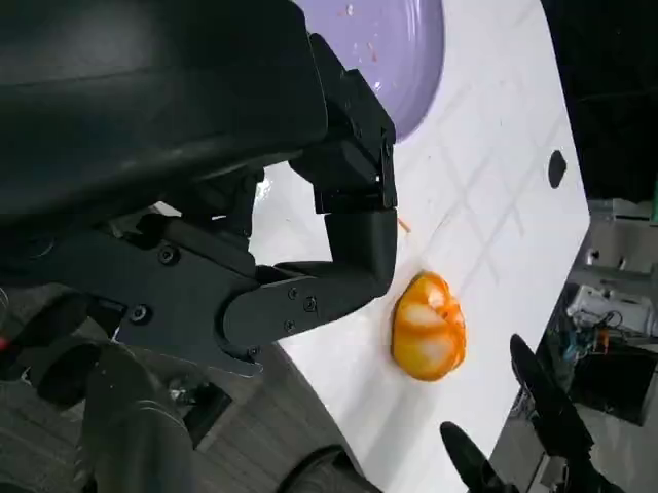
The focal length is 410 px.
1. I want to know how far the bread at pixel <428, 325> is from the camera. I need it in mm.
380
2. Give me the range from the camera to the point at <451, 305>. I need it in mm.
404
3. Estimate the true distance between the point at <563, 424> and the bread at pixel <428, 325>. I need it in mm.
131
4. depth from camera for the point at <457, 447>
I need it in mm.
338
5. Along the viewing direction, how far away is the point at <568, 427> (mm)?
295
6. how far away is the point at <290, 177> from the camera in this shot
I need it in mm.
298
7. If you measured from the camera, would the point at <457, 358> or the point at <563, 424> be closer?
point at <563, 424>
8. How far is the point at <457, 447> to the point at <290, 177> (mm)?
262
